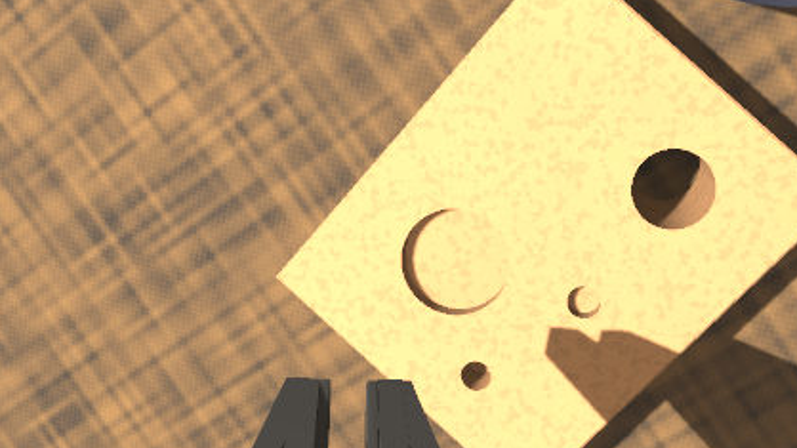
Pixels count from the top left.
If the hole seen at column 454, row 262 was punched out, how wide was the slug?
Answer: 20 mm.
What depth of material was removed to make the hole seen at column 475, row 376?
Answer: 10 mm.
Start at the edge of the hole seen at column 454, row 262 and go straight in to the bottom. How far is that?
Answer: 5 mm.
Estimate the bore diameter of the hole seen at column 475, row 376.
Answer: 6 mm.
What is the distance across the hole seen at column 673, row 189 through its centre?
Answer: 14 mm.
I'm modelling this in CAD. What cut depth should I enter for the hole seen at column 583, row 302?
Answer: 4 mm.
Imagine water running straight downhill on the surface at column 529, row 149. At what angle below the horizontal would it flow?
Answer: 0 degrees.
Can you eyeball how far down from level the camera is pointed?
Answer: 74 degrees.
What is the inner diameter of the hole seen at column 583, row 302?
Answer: 6 mm.
